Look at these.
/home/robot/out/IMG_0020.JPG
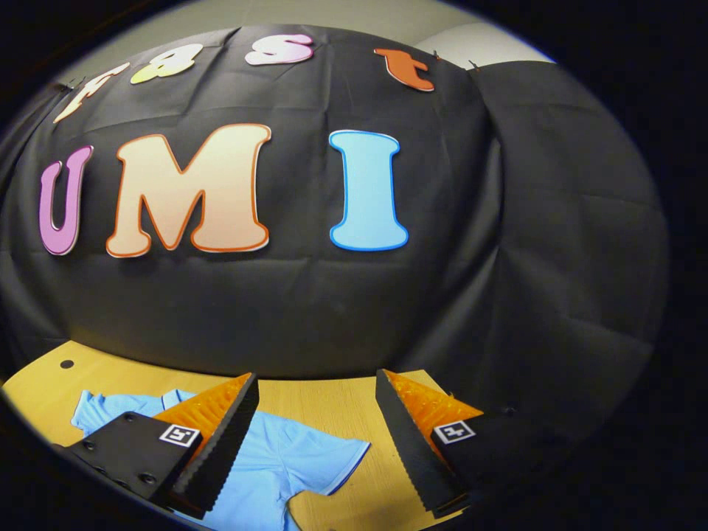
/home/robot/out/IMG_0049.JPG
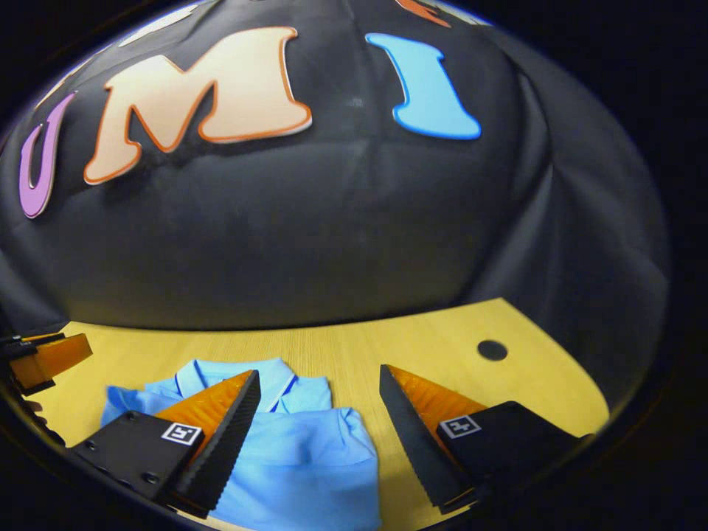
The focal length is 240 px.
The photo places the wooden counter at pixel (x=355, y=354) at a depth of 309 millimeters.
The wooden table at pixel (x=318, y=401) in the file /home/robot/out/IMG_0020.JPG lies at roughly 392 millimeters from the camera.
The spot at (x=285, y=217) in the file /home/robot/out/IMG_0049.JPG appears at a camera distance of 280 millimeters.
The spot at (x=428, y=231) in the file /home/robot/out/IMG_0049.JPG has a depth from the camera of 352 millimeters.
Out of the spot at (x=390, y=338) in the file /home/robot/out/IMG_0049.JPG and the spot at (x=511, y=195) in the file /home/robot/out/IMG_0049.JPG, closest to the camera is the spot at (x=390, y=338) in the file /home/robot/out/IMG_0049.JPG.
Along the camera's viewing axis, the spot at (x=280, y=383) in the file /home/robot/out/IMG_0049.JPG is 235 millimeters out.
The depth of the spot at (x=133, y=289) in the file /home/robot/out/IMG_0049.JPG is 243 millimeters.
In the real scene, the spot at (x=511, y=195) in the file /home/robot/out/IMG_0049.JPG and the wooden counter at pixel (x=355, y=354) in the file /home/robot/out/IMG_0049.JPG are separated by 467 millimeters, point to point.
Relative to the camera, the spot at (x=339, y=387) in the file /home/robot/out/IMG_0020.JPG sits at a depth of 450 millimeters.
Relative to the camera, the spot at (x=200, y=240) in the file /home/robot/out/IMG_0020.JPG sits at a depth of 347 millimeters.
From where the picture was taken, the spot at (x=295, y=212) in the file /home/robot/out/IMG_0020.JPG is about 406 millimeters away.
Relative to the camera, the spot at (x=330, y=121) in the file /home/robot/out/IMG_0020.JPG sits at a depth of 421 millimeters.
